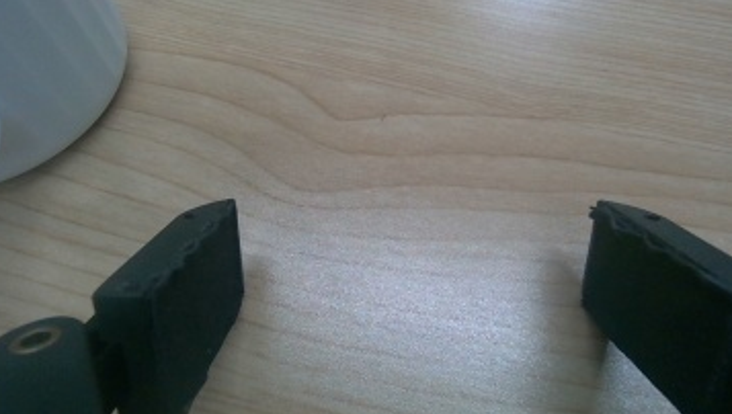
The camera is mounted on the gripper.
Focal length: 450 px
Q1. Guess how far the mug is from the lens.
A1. 97 mm.

